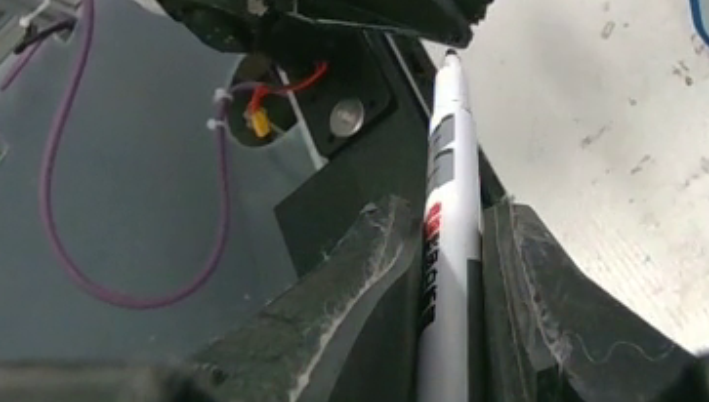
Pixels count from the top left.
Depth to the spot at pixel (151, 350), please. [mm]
682
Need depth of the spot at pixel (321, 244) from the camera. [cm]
58.0
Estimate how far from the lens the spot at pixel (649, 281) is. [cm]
44.5
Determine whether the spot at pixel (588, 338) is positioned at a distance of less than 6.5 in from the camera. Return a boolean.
true
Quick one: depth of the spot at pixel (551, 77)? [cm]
51.4
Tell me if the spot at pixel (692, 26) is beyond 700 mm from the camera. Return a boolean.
false
